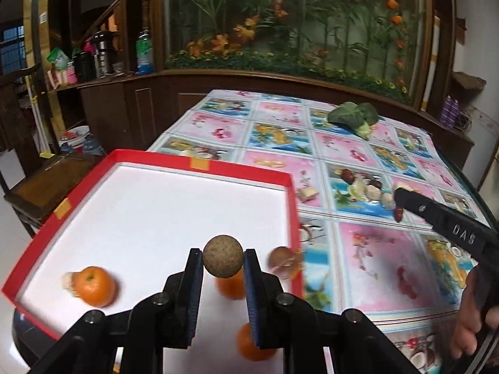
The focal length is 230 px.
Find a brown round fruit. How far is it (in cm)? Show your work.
Pixel: (223, 256)
Edges: (222, 234), (222, 278)
Size in pixels = 278 - 234 = 44 px
Real size: about 2.4 cm
Depth = focal length * real size / size in pixels = 230 * 2.4 / 44 = 12.5 cm
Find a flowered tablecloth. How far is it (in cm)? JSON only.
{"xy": [373, 261], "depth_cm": 20.3}
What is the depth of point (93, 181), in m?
0.258
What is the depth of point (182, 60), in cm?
120.5
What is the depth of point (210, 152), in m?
0.368
